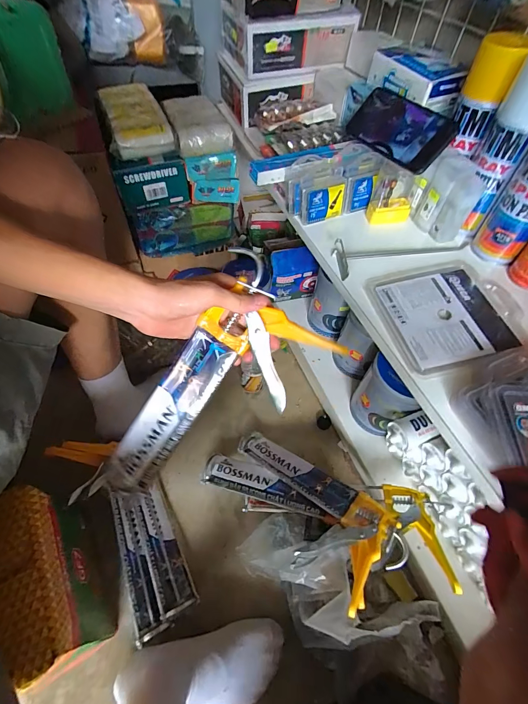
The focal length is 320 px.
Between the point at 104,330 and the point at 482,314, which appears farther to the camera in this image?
the point at 104,330

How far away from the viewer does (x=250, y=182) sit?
86.3 centimetres

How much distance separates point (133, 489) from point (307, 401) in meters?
0.426

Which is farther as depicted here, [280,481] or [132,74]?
[132,74]

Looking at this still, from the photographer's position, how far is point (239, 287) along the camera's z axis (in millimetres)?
346

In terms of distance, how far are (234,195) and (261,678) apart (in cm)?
79.3

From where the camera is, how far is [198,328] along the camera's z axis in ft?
1.192

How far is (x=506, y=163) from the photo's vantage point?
1.347 feet

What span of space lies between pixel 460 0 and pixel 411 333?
551mm

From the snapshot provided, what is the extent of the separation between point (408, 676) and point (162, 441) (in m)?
0.522

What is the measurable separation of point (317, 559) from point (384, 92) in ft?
2.395

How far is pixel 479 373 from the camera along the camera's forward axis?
35.4 cm

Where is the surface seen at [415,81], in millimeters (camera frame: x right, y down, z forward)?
(224, -400, 474)

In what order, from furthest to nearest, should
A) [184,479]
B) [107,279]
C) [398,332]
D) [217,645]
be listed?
[184,479] > [217,645] > [398,332] > [107,279]

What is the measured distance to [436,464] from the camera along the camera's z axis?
503 millimetres

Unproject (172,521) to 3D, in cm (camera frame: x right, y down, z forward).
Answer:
(-16.7, 31.0, 58.7)

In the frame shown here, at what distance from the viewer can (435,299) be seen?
0.423 meters

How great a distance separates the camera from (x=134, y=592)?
496 millimetres

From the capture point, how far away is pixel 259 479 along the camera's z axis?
58.1 cm

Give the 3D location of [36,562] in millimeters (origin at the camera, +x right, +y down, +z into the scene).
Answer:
(-269, 249, 379)

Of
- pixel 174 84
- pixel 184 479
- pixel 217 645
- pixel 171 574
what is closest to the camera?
pixel 217 645

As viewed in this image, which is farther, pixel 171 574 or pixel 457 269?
pixel 171 574

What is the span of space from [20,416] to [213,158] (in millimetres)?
497
